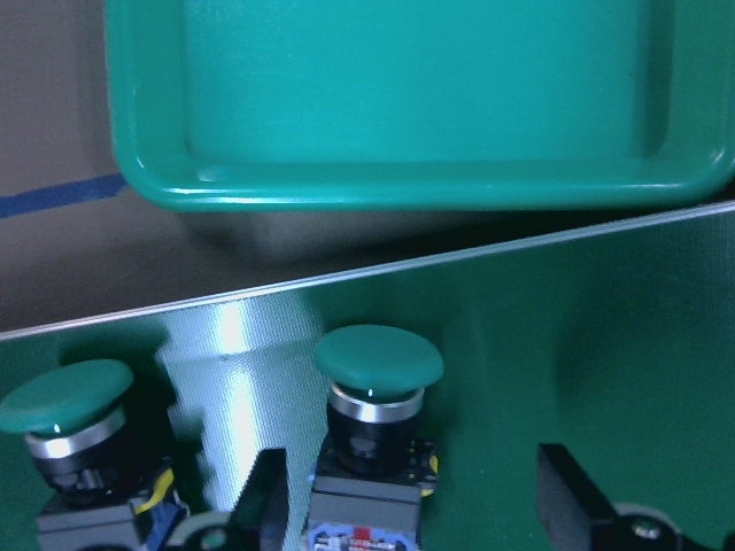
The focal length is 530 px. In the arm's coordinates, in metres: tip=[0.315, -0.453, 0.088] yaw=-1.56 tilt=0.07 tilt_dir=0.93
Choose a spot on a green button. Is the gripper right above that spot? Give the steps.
Green button: at (57, 402)
Spot straight below the gripper: (409, 467)
Offset right in the image ~ -0.104 m
Offset up in the image ~ 0.022 m
Image right, in the arm's axes = (cos(yaw), sin(yaw)) = (cos(-1.56), sin(-1.56)) = (0.011, -1.000)
Image up, in the arm's axes = (-sin(yaw), cos(yaw)) = (1.000, 0.011)
Move = offset right * image right + offset up * image up = -0.104 * (0.011, -1.000) + 0.022 * (1.000, 0.011) = (0.021, 0.104) m
Target = tip + move = (0.315, -0.453) + (0.021, 0.104) = (0.336, -0.349) m
Length of the move = sqrt(0.021**2 + 0.104**2) = 0.106 m
Lined up (within 0.02 m)? 0.106 >= 0.02, so no
